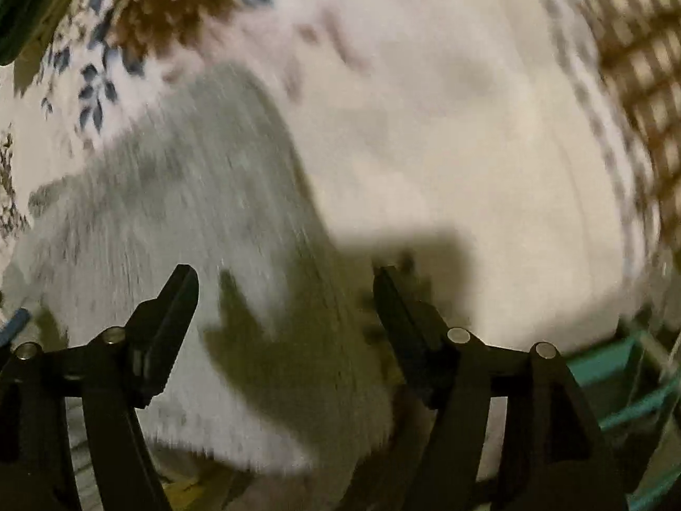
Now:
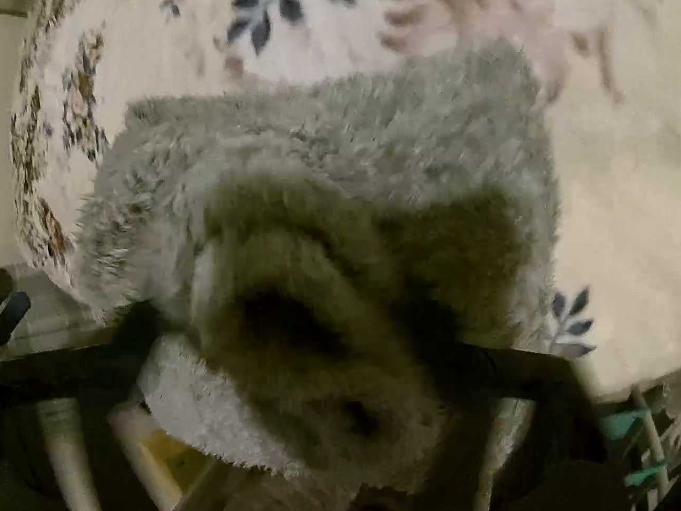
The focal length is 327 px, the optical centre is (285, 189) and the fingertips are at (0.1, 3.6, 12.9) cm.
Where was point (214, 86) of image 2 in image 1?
[80, 164]
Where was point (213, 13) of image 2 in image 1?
[70, 107]
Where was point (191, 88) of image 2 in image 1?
[68, 169]
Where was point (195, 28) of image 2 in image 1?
[62, 121]
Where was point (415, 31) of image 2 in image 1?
[181, 83]
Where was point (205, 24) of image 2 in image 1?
[67, 116]
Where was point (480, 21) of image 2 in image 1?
[221, 57]
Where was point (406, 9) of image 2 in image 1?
[172, 68]
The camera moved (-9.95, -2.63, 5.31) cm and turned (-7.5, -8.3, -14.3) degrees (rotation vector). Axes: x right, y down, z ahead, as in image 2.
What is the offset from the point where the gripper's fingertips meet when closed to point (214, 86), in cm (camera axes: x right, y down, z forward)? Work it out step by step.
Match in image 1: (80, 164)
Lens distortion: too large to triangulate
Estimated depth: about 27.3 cm
Right of the camera: about -6.3 cm
Down from the camera: about -9.0 cm
Offset = (right, down, depth) - fingertips = (-6.3, -9.0, 27.3) - (0.1, 3.6, 12.9) = (-6.4, -12.6, 14.4) cm
Is that point where the fingertips would close? no
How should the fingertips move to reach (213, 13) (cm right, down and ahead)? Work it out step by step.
Match in image 1: (70, 107)
Lens distortion: too large to triangulate
Estimated depth: about 26.5 cm
Right of the camera: about -6.6 cm
Down from the camera: about -16.3 cm
Offset = (right, down, depth) - fingertips = (-6.6, -16.3, 26.5) - (0.1, 3.6, 12.9) = (-6.7, -19.9, 13.6) cm
Is that point where the fingertips would close? no
